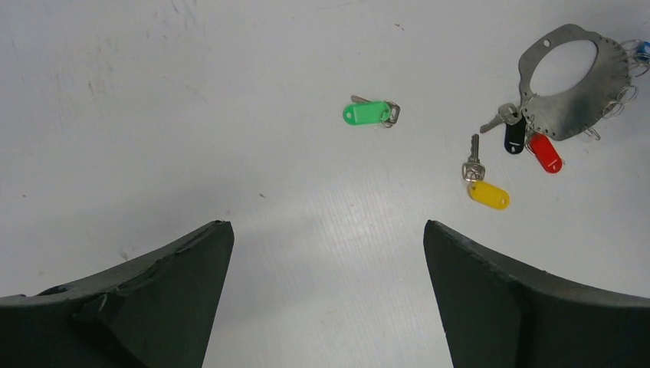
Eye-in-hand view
Which would be closer to the fingertips, the green key at (x=371, y=113) or the yellow key at (x=488, y=195)? Reply in plain English.
In the comparison of the green key at (x=371, y=113) and the yellow key at (x=488, y=195), the gripper's nearest is the green key.
How far ahead of the fingertips, along the approach axis, is the silver key at (x=472, y=168)? Reply in plain English.
To be level with the silver key at (x=472, y=168), the gripper must still advance 16.5 cm.
Does the end effector have to travel left to line up with the silver key at (x=472, y=168)?
no
